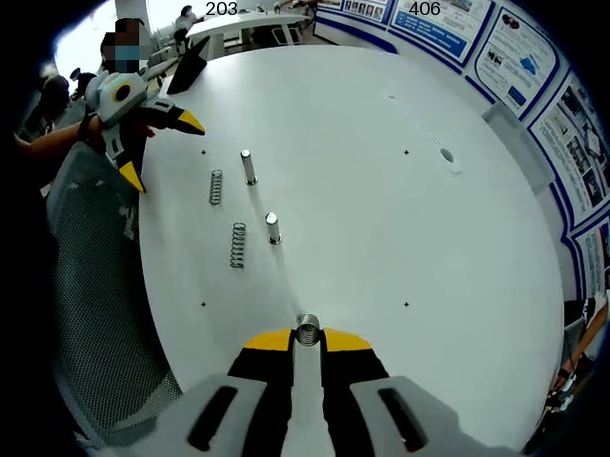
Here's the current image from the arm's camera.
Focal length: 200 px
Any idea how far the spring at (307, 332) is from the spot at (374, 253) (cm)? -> roughly 15.9 centimeters
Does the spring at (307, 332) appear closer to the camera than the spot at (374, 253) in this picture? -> Yes.
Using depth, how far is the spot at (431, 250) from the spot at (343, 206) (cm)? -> Approximately 14.6 centimeters.
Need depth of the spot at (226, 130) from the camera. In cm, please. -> Around 30.1 centimeters.
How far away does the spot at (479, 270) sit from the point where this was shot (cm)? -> I'd say 25.0 centimeters.
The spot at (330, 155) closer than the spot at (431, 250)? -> No.
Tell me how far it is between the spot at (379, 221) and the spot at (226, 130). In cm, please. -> Around 29.6 centimeters, point to point.
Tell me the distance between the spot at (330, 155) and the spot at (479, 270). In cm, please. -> Approximately 32.4 centimeters.
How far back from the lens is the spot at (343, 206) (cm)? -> Roughly 26.4 centimeters.
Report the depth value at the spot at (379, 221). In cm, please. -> Close to 26.1 centimeters.
